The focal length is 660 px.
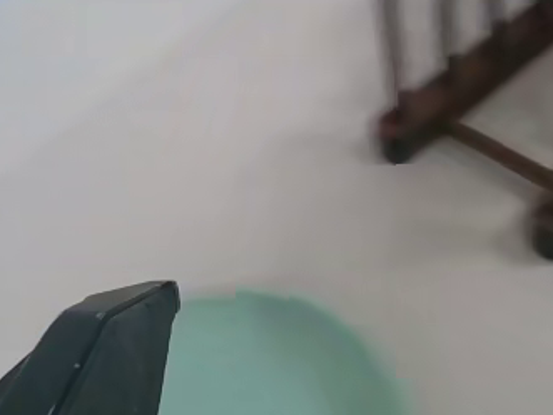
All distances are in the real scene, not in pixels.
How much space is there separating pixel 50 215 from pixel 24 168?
4.8 cm

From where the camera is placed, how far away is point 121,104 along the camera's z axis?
41.0 centimetres

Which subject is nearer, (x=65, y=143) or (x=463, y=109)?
(x=463, y=109)

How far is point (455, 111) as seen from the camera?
0.327 m

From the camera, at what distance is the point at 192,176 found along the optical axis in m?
0.353

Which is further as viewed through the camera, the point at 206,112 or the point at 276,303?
the point at 206,112

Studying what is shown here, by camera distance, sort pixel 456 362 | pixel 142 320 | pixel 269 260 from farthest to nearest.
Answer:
pixel 269 260, pixel 456 362, pixel 142 320

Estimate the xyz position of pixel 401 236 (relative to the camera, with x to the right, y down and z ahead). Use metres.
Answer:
(0.057, 0.013, 0.295)

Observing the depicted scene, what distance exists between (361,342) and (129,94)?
0.233 meters

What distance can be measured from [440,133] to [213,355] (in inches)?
6.18

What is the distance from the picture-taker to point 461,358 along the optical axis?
246 mm

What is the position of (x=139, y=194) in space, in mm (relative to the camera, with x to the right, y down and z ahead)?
(-70, -6, 352)

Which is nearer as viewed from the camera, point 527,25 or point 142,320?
point 142,320

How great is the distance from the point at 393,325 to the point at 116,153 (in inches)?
7.71

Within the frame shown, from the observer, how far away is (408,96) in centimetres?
32.8

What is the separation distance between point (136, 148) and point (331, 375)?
0.617 feet

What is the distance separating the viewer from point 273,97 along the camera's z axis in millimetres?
383

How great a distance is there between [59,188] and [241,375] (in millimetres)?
168

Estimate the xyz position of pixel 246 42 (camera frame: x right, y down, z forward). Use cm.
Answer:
(-1.8, -10.4, 42.6)

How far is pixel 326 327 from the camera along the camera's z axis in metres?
0.270

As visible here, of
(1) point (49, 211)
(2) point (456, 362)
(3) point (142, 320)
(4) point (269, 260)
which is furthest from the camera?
(1) point (49, 211)

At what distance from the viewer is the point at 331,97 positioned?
372mm

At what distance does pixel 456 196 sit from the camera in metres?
0.304
